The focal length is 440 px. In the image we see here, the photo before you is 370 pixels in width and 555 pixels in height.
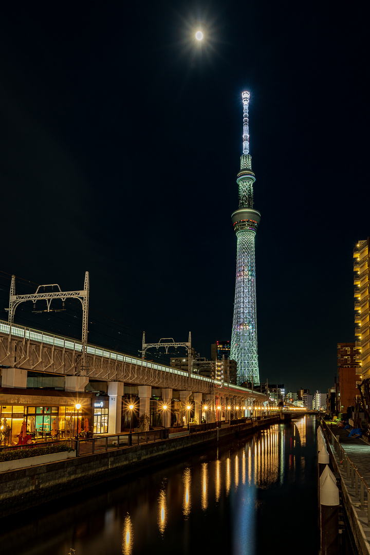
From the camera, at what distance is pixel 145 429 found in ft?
161

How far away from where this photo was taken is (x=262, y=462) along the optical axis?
156 feet

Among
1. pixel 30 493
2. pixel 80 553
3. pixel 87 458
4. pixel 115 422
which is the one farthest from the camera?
pixel 115 422

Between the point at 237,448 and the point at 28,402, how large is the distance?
3409 centimetres

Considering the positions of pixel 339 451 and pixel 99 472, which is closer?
pixel 339 451

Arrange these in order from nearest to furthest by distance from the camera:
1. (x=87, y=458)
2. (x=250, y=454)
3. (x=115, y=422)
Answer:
1. (x=87, y=458)
2. (x=115, y=422)
3. (x=250, y=454)

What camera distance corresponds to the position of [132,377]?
49219 mm

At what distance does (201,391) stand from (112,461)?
4636 cm

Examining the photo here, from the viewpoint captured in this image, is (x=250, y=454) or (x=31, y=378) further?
(x=250, y=454)

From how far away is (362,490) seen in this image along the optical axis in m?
14.2

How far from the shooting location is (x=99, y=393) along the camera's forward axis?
5322cm

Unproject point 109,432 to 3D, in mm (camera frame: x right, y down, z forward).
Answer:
(-7823, 16153, 45875)

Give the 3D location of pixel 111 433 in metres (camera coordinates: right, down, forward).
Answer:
(-7.51, 16.05, 45.28)

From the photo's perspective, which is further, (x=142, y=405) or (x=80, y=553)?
(x=142, y=405)

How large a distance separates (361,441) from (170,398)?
29.8 m

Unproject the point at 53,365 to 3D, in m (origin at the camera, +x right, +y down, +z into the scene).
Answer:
(-10.50, 7.05, 35.31)

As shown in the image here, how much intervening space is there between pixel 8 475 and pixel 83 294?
646 inches

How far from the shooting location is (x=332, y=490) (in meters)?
12.5

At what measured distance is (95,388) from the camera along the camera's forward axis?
56594 mm

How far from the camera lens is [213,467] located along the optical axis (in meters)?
41.7

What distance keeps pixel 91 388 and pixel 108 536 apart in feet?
116

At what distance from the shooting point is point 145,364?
53.4m

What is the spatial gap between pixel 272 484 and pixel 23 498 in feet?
67.7
